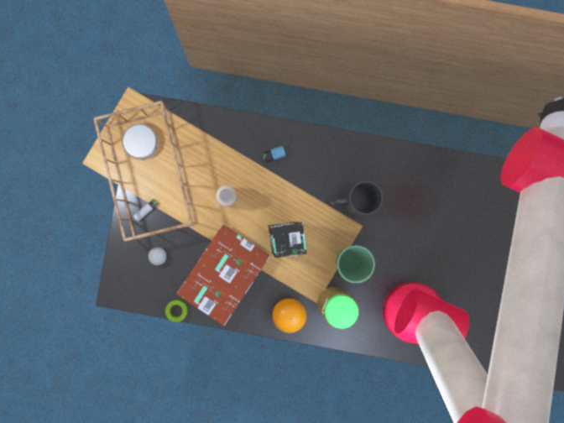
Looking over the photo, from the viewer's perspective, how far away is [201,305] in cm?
131.0

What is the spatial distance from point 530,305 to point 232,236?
0.693 m

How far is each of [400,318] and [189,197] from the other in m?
0.565

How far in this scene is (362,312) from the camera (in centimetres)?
136.5

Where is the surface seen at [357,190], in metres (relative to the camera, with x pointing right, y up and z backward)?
(0.182, 0.050, -1.364)

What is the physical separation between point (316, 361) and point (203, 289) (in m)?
1.045

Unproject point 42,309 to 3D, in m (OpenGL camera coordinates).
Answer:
(-0.958, -0.391, -2.155)

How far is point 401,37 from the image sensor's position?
1523mm

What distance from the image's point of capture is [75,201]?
216.8 cm

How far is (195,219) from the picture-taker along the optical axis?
133.7 centimetres

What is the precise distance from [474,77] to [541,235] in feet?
3.383

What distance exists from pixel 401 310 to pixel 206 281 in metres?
0.455

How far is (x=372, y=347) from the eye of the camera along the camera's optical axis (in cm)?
136.6

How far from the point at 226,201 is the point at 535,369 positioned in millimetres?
710

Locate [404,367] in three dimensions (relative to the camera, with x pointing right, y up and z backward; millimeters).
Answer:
(484, -620, -2235)

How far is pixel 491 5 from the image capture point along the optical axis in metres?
1.273

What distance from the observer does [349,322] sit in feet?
4.050

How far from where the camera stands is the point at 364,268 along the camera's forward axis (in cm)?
131.5
